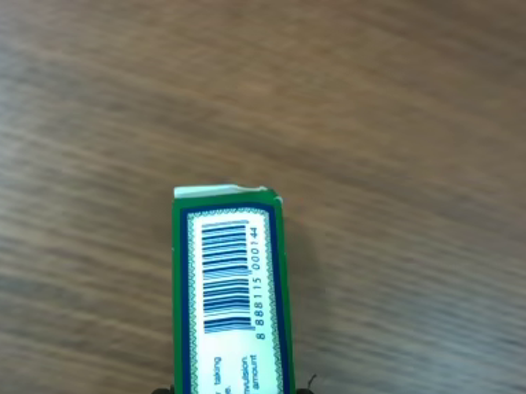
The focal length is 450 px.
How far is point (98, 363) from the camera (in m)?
0.13
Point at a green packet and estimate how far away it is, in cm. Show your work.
Location: (232, 338)
Edge pixels: (175, 341), (290, 338)
Apparent size = √((290 - 175)² + (341 - 338)²) = 115 px
Real size ≈ 2.2 cm
Distance from the camera = focal length · real size / apparent size = 450 · 2.2 / 115 = 8.6 cm
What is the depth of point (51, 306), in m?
0.12
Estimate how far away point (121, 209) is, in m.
0.13
